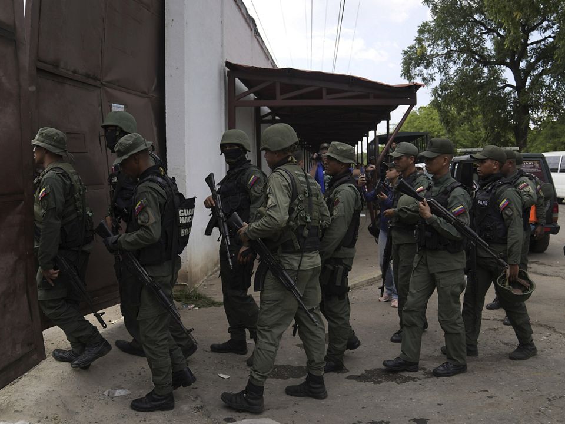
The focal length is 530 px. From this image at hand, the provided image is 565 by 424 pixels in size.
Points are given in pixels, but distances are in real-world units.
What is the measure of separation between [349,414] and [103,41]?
3946 mm

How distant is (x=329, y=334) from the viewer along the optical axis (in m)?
4.28

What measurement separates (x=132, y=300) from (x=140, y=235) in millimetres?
443

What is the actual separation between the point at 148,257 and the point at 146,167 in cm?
60

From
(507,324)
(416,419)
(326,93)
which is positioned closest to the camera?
(416,419)

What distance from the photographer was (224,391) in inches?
151

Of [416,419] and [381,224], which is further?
[381,224]

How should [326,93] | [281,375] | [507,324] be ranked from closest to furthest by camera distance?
[281,375]
[507,324]
[326,93]

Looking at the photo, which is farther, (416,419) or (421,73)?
(421,73)

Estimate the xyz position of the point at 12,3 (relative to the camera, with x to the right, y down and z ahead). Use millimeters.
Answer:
(-1831, -1416, 3605)

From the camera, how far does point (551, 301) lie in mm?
6424

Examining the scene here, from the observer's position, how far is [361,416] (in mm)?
3462

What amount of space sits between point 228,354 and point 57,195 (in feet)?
6.49

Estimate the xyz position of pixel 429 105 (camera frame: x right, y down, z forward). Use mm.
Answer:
(7437, -5357, 26590)

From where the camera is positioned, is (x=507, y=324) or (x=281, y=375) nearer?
(x=281, y=375)

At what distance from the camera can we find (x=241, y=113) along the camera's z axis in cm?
1018

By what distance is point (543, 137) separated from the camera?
83.5 ft

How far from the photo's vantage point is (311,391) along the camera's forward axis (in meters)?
3.72

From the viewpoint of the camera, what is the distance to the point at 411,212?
14.2ft

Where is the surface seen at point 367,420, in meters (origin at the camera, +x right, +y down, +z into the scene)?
(0.55, 1.34, 3.40)

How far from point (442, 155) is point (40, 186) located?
300 cm

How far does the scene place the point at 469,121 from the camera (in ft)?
84.9

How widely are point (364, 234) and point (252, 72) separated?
5857 mm
